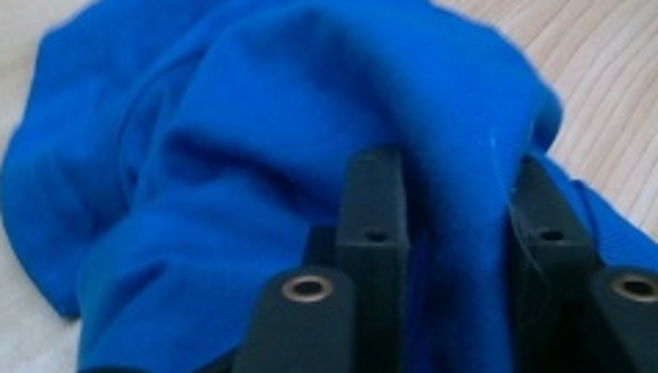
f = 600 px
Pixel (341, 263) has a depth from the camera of 7.5 cm.
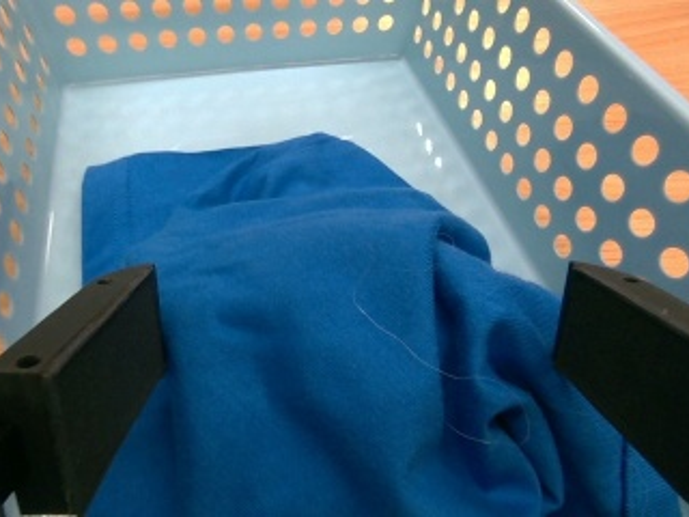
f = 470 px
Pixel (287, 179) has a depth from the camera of 17.7 cm.
